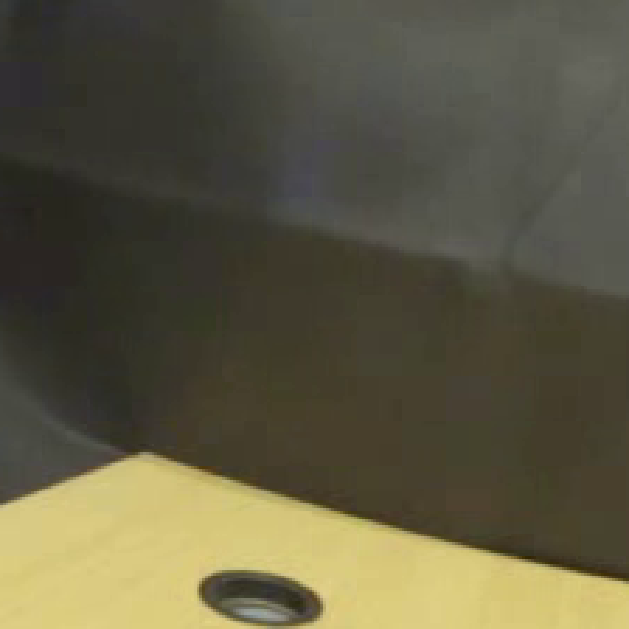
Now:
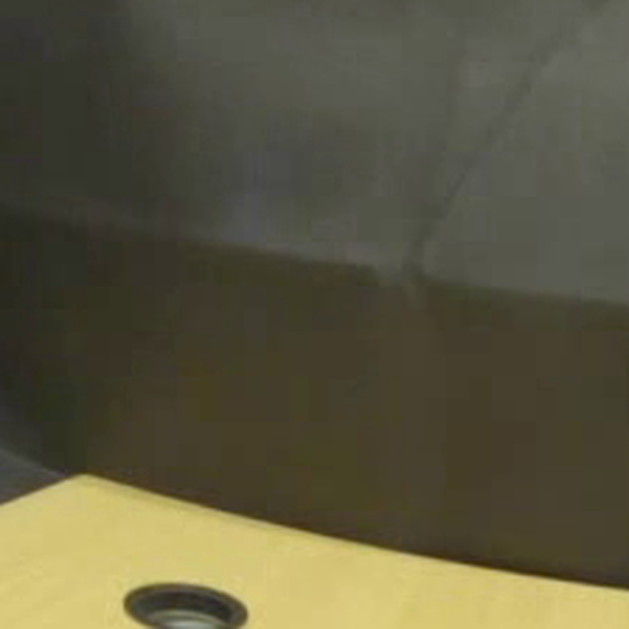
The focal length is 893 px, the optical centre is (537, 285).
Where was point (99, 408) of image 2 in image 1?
[170, 388]
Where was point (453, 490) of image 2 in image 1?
[524, 487]
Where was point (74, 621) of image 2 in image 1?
[145, 609]
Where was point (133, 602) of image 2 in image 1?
[206, 589]
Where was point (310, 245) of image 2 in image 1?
[400, 236]
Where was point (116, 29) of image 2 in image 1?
[210, 7]
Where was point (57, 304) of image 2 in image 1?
[132, 281]
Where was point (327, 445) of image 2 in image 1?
[400, 436]
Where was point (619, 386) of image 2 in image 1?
out of view
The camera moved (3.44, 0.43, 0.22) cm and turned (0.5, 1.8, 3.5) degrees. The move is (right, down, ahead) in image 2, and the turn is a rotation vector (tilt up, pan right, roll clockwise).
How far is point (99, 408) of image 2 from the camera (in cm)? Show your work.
In image 1: (170, 388)
Lens distortion: too large to triangulate
Depth by eye ≈ 52.9 cm
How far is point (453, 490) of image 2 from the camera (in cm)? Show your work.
In image 1: (524, 487)
Lens distortion: too large to triangulate
Depth by eye ≈ 52.7 cm
